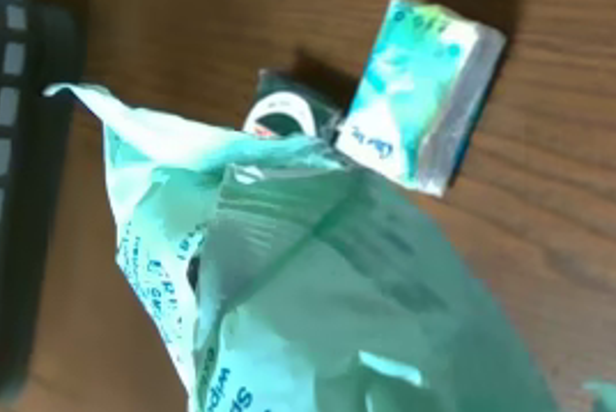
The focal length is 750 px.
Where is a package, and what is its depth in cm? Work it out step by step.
Pixel: (433, 56)
Opposite edges: (365, 73), (474, 116)
Size in pixels = √((474 − 365)² + (116 − 73)²) = 117 px
Actual size ≈ 5.0 cm
Distance = focal length × actual size ÷ size in pixels = 750 × 5.0 ÷ 117 = 32.1 cm
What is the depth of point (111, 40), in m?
0.527
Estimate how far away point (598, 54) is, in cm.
29.0
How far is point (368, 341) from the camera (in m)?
0.077
